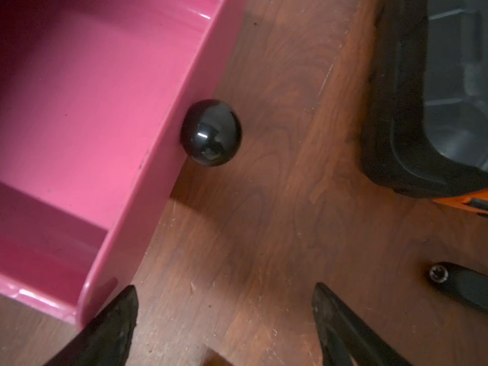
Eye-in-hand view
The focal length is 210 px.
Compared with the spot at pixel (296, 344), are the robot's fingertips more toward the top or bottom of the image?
Top.
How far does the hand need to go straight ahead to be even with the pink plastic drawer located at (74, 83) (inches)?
3.6 inches.
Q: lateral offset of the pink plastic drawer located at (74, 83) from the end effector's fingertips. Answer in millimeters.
105 millimeters left.
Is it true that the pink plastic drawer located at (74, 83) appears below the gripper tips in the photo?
No.
